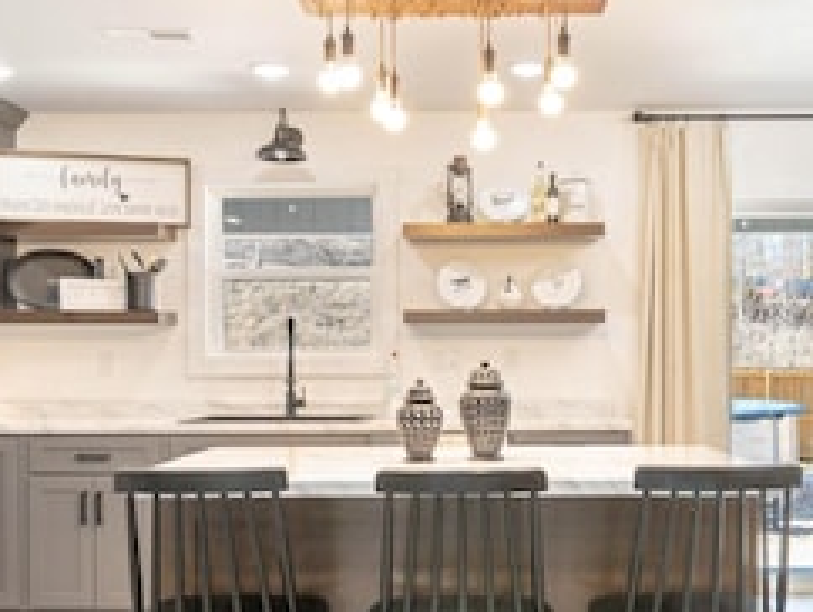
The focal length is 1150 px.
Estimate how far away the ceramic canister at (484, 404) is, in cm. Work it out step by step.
Opposite edges: (484, 361), (484, 460)
Actual size ≈ 27.3 cm
Apparent size = 460 - 361 = 99 px
Depth = focal length · actual size / apparent size = 1150 · 27.3 / 99 = 317.1 cm
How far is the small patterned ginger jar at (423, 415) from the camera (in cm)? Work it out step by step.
Opposite edges: (420, 378), (420, 463)
Actual size ≈ 22.8 cm
Apparent size = 463 - 378 = 85 px
Depth = focal length · actual size / apparent size = 1150 · 22.8 / 85 = 308.5 cm
